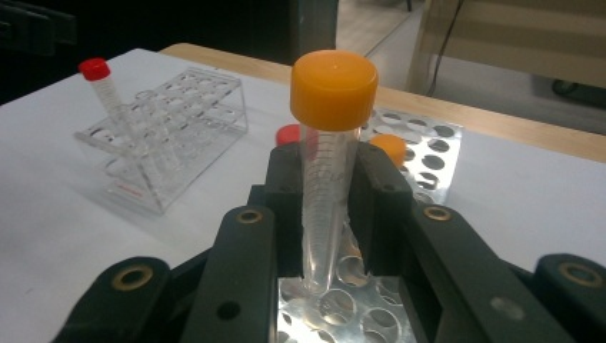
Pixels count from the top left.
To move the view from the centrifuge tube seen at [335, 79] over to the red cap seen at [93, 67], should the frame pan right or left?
left
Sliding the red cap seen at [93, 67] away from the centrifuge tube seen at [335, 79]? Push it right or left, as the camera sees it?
left
